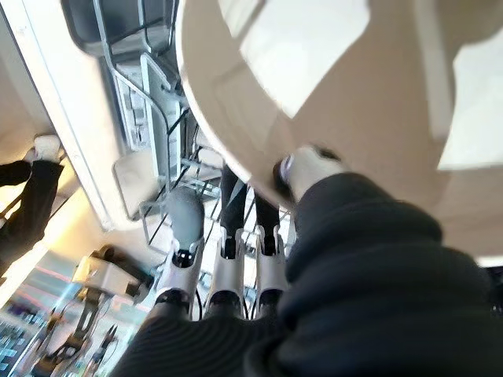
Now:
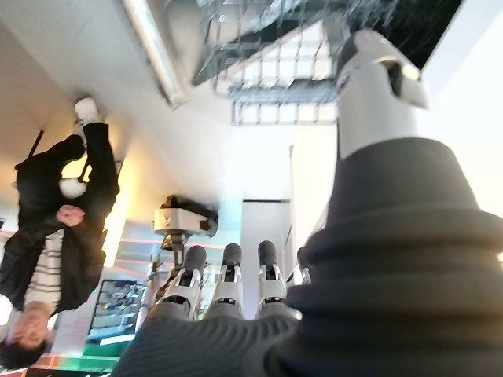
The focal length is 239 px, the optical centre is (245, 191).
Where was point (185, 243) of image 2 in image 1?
[101, 304]
